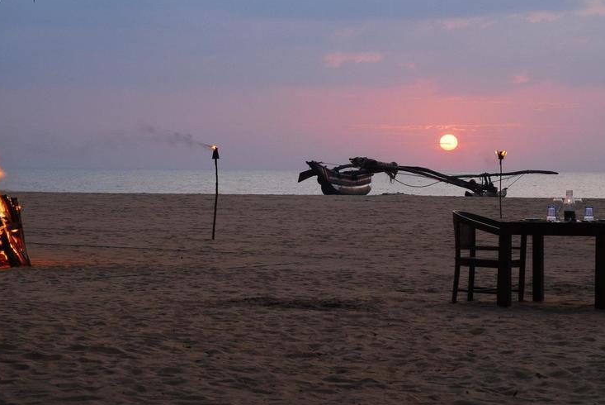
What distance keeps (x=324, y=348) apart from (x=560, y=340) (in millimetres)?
1749

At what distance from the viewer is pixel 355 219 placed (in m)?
22.2

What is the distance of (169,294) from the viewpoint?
8.42m

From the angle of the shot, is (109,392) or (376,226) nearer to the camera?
(109,392)

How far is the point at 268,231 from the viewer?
18.1m

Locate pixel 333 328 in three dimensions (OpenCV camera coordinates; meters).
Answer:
(0.25, 1.00, 6.55)

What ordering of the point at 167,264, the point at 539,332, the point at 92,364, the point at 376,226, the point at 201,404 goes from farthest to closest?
the point at 376,226 → the point at 167,264 → the point at 539,332 → the point at 92,364 → the point at 201,404

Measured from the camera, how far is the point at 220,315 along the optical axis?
7.12 metres

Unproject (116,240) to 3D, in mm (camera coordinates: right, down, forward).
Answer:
(-3523, 713, 15730)

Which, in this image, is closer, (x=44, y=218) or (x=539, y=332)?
(x=539, y=332)

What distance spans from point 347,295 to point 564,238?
9.10 m

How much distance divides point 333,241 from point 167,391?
36.7 feet

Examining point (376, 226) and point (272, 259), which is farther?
point (376, 226)

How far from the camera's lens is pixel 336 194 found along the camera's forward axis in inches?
1775

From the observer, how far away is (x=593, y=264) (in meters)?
11.9

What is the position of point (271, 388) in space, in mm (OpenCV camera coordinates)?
(-176, 1043, 4646)

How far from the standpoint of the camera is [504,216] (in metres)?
26.2

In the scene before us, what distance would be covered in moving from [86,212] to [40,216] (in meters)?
2.38

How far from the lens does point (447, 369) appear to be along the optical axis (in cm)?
515

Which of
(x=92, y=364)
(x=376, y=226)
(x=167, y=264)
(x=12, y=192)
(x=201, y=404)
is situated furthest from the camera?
(x=12, y=192)

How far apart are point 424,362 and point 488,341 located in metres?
0.89

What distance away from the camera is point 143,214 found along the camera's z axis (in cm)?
2384

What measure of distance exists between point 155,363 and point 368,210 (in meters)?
21.2
